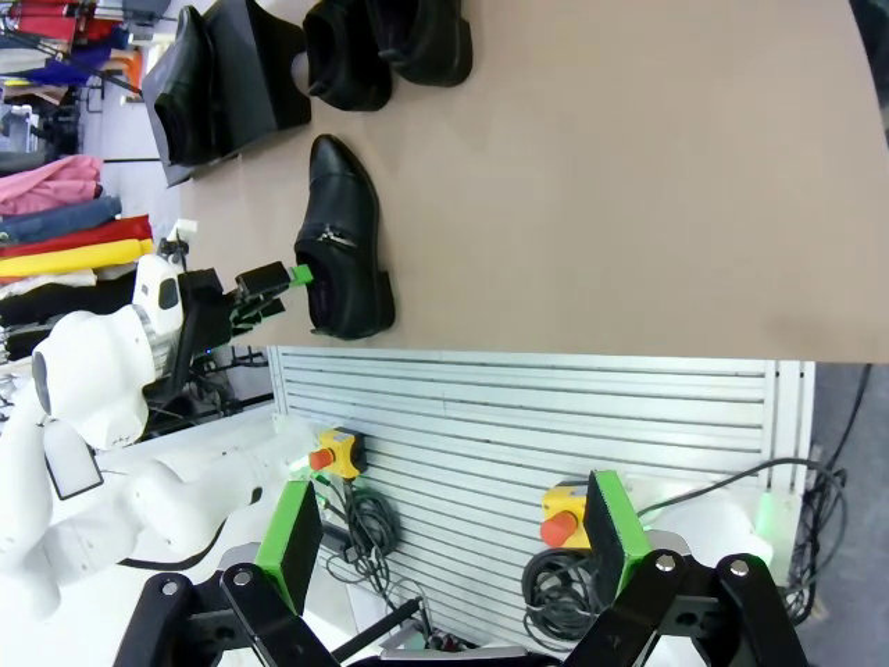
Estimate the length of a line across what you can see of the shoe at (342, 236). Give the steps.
Real span ≈ 9.9 cm
Endpoints: (296, 243), (376, 231)
Span in the image = √((376 − 296)² + (243 − 231)²) = 81 px
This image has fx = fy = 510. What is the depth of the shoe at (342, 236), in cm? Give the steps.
Depth = focal length × real span / span in the image = 510 × 9.9 / 81 = 62.3 cm
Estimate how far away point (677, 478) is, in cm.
56.8
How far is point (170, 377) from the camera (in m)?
0.507
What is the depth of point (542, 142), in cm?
45.8
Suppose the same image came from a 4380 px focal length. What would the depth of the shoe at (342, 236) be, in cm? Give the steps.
Depth = focal length × real span / span in the image = 4380 × 9.9 / 81 = 535.3 cm
